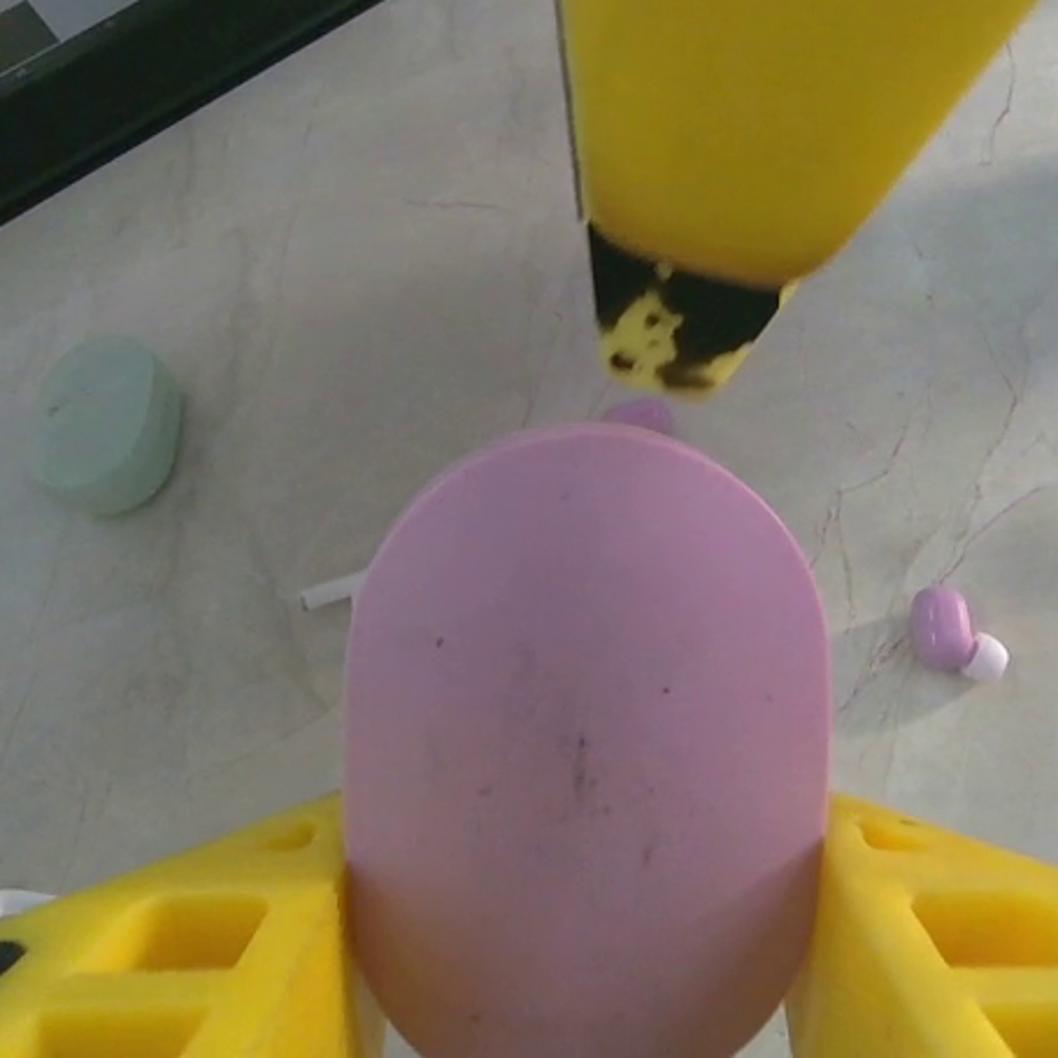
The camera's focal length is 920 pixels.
(1) Seen through the front of a slide of this image, which side holds the mint-green case at (110,424), left or right?
Solution: Left
(2) Was the camera aimed too far right to have the lilac-pink bud centred?
Solution: No
